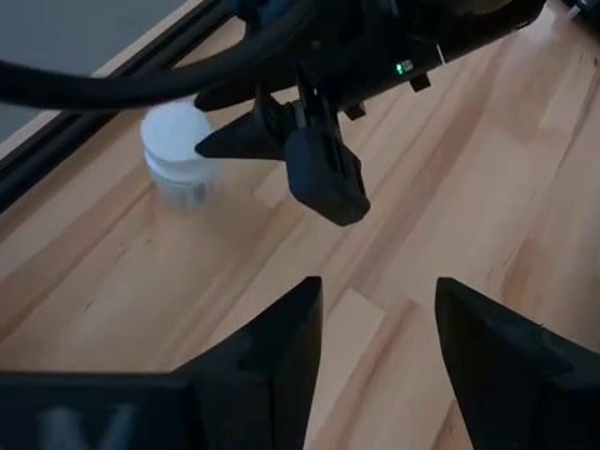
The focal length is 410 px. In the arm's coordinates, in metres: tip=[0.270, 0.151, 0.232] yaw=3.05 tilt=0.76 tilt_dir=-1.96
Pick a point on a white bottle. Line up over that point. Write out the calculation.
White bottle: at (175, 125)
Going straight down, the gripper lands at: (283, 357)
Gap right in the picture ≈ -0.090 m
Gap up in the picture ≈ 0.139 m
Picture right, in the arm's axes = (cos(yaw), sin(yaw)) = (cos(3.05), sin(3.05)) = (-0.996, 0.091)
Picture up, in the arm's axes = (-sin(yaw), cos(yaw)) = (-0.091, -0.996)
Move = gap right × picture right + gap up × picture up = -0.090 × (-0.996, 0.091) + 0.139 × (-0.091, -0.996) = (0.077, -0.147) m
New position = tip + move = (0.270, 0.151) + (0.077, -0.147) = (0.347, 0.004) m
Distance to move = √(0.077² + (-0.147)²) = 0.166 m
Lined up before the move (within 0.02 m)? 0.166 ≥ 0.02, so no
